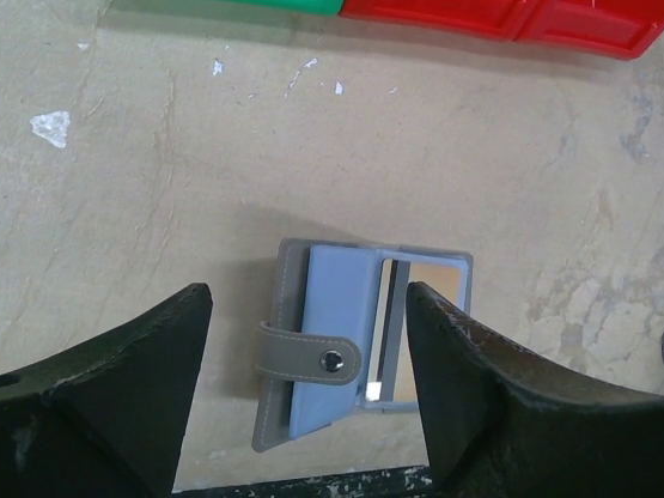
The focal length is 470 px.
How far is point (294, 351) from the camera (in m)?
0.203
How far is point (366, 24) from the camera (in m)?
0.282
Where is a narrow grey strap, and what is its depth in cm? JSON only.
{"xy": [296, 357], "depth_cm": 20.2}
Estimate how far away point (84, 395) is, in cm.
7.1
